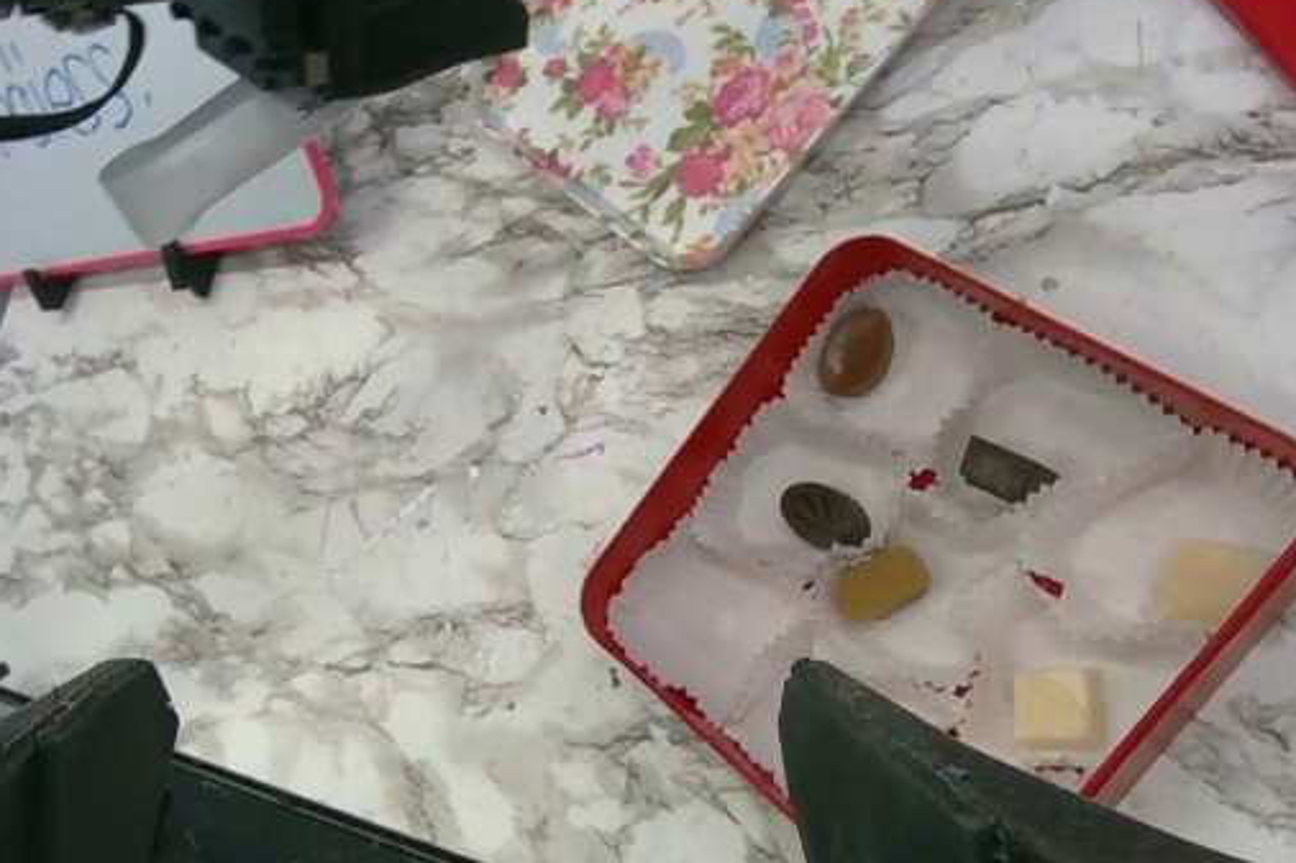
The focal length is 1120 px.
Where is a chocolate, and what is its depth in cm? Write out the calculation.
Position in the image: (823, 513)
Edges: (781, 497), (866, 539)
Span in pixels = sqrt((866 - 781)^2 + (539 - 497)^2) = 95 px
Actual span ≈ 3.7 cm
Distance = focal length * actual span / span in pixels = 1120 * 3.7 / 95 = 43.6 cm
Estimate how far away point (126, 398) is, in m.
0.73
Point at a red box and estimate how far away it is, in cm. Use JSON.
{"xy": [866, 257], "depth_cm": 41.4}
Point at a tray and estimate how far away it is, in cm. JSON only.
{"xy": [1184, 472], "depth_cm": 36.7}
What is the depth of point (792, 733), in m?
0.14
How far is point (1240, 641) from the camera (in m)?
0.33
